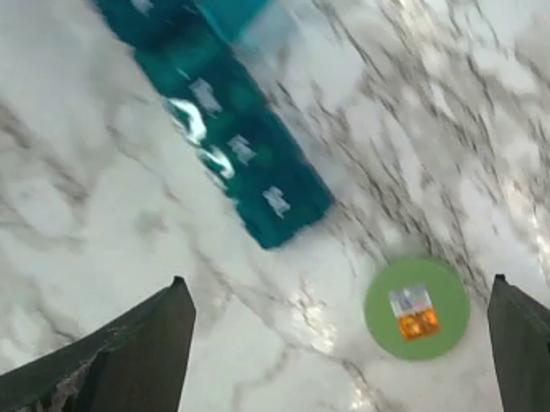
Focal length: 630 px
Q1. what depth is the round green cap near x=417, y=305 at
Tell me briefly.
A1. 295 millimetres or so.

Q2. How far is the round green cap near x=417, y=305 displaced sideways from the gripper fingers? Answer in a sentence.
A2. My estimate is 31 millimetres to the right.

